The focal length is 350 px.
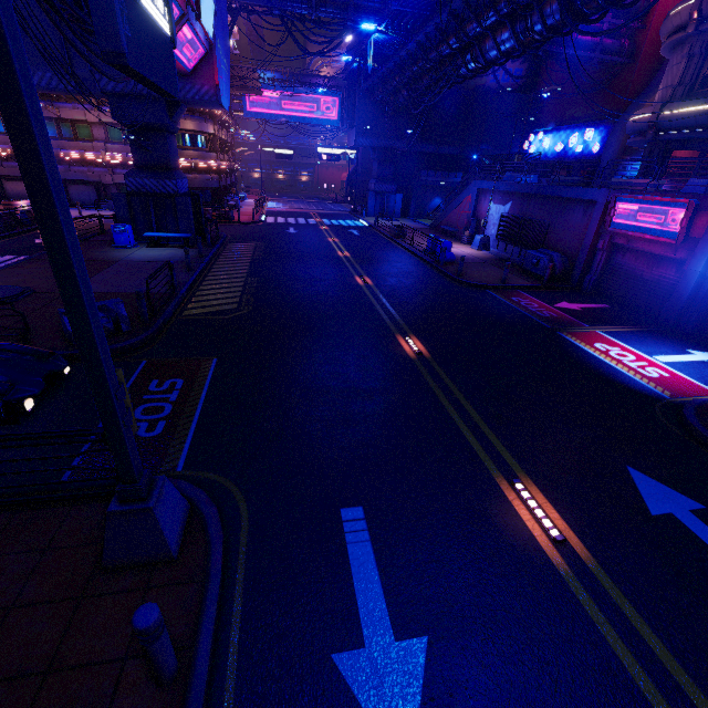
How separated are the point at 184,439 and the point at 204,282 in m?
10.7

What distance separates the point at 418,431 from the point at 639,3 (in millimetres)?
40572

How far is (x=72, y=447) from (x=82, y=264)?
4893 mm

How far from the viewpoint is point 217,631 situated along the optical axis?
4.09 meters

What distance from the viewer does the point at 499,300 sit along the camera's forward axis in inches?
640

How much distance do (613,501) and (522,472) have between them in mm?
1477

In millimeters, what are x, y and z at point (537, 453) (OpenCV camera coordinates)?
(3705, 2004, 7164)

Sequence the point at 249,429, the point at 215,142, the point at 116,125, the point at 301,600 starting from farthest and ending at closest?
the point at 215,142, the point at 116,125, the point at 249,429, the point at 301,600

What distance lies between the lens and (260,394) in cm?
837

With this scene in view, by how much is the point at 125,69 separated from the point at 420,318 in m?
10.8

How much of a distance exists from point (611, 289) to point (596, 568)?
1690 cm

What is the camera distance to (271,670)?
3.80m

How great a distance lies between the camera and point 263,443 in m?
6.91

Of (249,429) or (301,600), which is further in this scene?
(249,429)

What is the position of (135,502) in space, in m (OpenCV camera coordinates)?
(-2.70, 1.84, 4.37)

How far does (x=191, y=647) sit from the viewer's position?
12.4 feet

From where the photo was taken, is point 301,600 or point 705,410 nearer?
point 301,600

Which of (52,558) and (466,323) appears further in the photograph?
(466,323)

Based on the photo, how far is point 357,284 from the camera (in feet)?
55.8

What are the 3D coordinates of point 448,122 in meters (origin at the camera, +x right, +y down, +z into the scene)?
(10.50, -25.74, 39.31)

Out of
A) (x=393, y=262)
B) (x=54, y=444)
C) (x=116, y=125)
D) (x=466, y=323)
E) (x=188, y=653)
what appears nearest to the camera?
(x=188, y=653)

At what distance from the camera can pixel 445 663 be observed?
13.0 feet

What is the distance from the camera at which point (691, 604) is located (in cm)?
470
